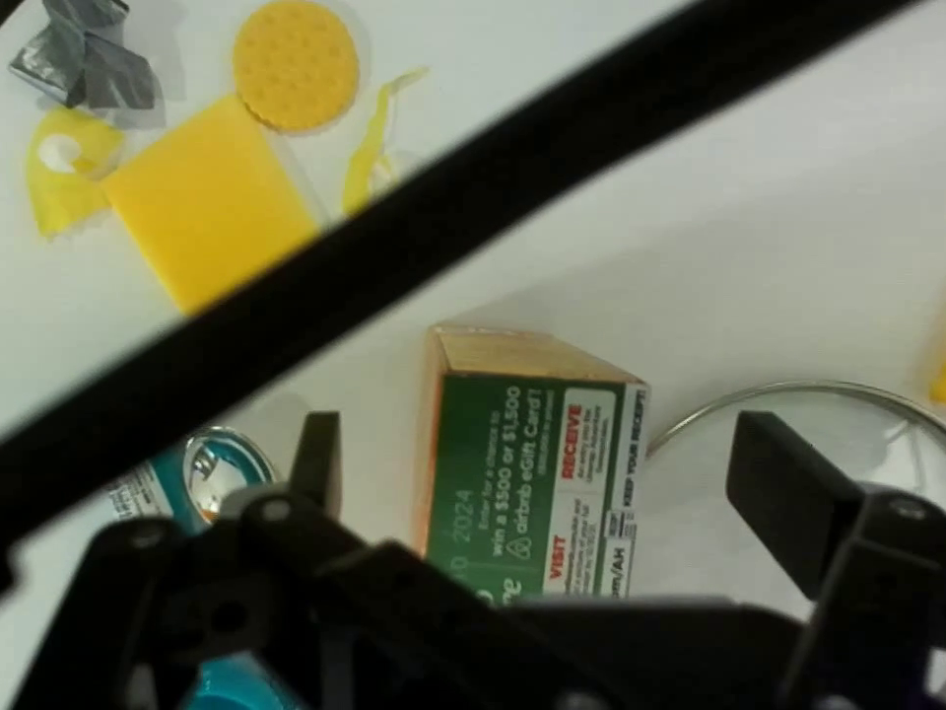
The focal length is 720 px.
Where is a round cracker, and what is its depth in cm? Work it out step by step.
Position in the image: (296, 64)
Edge pixels: (232, 67), (360, 67)
Size in the image = 360 - 232 = 128 px
Physical size ≈ 4.9 cm
Distance = focal length * physical size / size in the image = 720 * 4.9 / 128 = 27.6 cm
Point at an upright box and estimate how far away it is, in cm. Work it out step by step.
Position in the image: (514, 474)
Edge pixels: (419, 457), (635, 479)
Size in the image = sqrt((635 - 419)^2 + (479 - 457)^2) = 217 px
Physical size ≈ 5.2 cm
Distance = focal length * physical size / size in the image = 720 * 5.2 / 217 = 17.3 cm
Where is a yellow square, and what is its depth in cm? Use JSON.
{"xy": [210, 208], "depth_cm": 28.2}
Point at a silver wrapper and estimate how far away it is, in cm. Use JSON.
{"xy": [91, 64], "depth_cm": 26.6}
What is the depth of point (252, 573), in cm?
11.1
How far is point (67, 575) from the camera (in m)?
0.308
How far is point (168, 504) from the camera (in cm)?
27.3
